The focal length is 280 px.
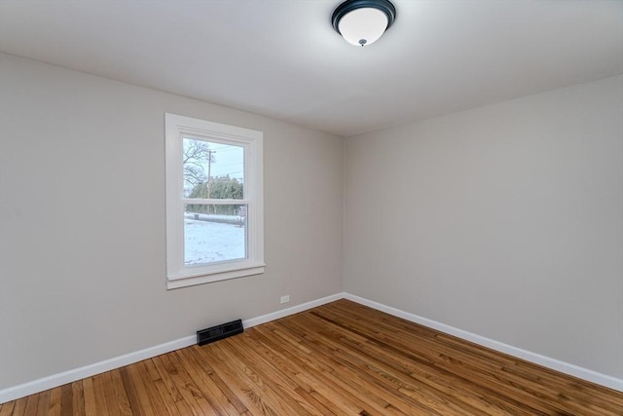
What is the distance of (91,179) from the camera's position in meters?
2.38

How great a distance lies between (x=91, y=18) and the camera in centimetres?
167

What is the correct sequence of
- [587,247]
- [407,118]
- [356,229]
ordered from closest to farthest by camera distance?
1. [587,247]
2. [407,118]
3. [356,229]

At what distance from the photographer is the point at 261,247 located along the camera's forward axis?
344 centimetres

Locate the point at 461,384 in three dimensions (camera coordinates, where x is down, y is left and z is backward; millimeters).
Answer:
(1418, -1210, -2293)

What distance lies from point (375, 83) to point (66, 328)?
324 centimetres

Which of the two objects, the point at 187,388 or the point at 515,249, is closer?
the point at 187,388

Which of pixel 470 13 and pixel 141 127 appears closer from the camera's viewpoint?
pixel 470 13

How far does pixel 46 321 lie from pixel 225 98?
2.39m

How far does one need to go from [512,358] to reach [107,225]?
12.8 ft

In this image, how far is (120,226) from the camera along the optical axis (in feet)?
8.24

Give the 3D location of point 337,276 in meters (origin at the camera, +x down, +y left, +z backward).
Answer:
(1.04, -0.40, -4.36)

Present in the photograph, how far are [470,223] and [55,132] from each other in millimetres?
3890

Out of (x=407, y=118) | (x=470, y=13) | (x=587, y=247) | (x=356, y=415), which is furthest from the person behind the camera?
(x=407, y=118)

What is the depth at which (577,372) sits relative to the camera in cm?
241

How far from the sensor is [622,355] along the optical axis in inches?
87.7

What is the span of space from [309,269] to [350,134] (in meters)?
2.07

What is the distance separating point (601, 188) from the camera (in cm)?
233

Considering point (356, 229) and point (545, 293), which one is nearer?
point (545, 293)

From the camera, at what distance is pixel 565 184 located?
249cm

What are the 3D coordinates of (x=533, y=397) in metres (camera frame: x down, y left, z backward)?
(1.43, -1.68, -2.15)

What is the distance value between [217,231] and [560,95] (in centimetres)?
354

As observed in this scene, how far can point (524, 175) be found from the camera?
271 centimetres
